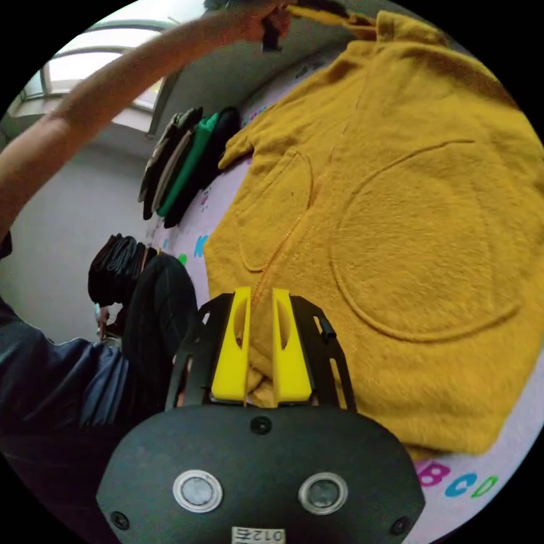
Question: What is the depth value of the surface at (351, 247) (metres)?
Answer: About 0.140 m.

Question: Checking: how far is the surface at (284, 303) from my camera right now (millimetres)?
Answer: About 100 mm.

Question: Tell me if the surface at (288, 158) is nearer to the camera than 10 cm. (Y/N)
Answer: N.

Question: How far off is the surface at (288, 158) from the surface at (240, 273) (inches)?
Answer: About 7.0 in.

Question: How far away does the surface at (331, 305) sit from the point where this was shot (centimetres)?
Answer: About 14.1 cm.

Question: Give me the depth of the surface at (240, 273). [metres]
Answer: About 0.233 m.

